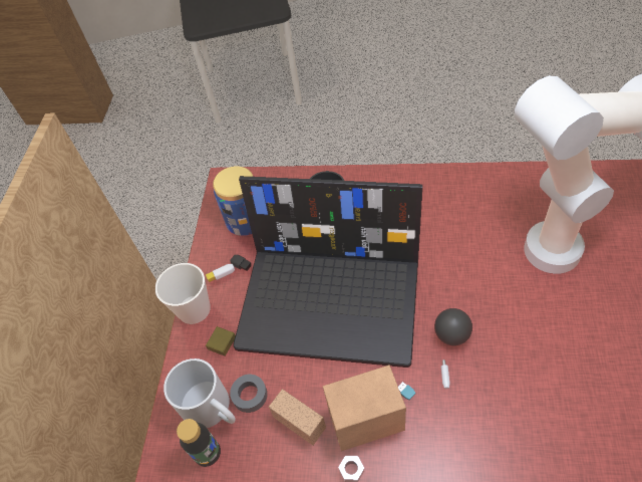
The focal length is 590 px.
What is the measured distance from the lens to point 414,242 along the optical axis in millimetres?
1023

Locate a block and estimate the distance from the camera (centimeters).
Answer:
[221,340], 100.2 centimeters

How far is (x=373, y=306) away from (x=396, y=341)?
7.6cm

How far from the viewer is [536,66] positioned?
106.47 inches

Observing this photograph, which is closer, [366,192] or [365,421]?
[365,421]

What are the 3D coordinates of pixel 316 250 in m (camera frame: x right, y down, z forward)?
(-0.008, 0.017, 1.080)

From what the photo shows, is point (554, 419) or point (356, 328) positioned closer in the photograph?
point (554, 419)

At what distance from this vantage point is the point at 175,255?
227.6 centimetres

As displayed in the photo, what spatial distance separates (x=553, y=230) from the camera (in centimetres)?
97.7

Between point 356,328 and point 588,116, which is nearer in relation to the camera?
point 588,116

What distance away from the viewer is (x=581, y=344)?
952 millimetres

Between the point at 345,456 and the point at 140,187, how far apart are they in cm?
190.4

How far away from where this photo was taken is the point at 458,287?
1037 millimetres

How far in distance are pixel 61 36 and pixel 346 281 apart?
2001 mm

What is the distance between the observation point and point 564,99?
72.4 centimetres

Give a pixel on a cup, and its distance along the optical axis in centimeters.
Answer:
(182, 290), 105.9 centimeters

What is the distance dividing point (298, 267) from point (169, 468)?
397mm

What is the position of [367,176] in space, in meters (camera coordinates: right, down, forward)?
(0.096, -0.133, 1.212)

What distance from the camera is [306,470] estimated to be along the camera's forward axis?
88.0 cm

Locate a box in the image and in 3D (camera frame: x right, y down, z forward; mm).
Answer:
(297, 417), at (-35, 263, 881)
